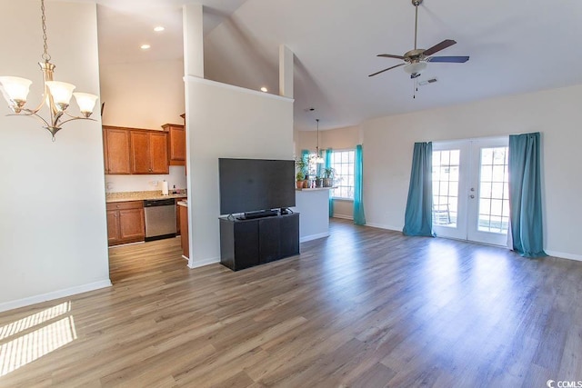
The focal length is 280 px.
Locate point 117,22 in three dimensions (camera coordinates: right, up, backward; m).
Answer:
(-2.45, 2.44, -3.97)

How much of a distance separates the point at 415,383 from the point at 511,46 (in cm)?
458

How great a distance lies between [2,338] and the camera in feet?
8.29

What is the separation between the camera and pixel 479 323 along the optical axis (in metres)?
2.76

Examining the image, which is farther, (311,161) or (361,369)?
(311,161)

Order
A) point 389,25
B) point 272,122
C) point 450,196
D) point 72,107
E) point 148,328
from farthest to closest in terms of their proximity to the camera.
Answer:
1. point 450,196
2. point 272,122
3. point 389,25
4. point 72,107
5. point 148,328

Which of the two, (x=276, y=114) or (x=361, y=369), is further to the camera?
(x=276, y=114)

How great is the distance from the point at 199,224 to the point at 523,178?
5691 millimetres

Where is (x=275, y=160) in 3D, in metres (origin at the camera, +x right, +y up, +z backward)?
(-0.26, 0.58, -4.82)

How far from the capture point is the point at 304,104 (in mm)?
7395

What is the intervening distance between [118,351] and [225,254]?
216 cm

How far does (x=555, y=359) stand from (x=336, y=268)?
8.29 feet

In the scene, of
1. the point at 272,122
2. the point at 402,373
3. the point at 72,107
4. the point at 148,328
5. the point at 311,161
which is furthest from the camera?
the point at 311,161

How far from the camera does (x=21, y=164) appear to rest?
10.0 feet

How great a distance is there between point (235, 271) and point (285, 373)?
2.25 metres

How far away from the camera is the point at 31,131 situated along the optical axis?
10.2ft

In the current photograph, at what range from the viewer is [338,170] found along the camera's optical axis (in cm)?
913

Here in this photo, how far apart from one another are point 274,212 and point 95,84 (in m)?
3.13

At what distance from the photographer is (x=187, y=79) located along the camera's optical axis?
416 centimetres

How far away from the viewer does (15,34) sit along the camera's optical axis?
2.99m

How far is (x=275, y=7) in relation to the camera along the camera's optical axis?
4.28 m

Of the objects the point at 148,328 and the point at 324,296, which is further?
the point at 324,296

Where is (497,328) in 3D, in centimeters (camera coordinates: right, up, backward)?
(198, -129, -268)
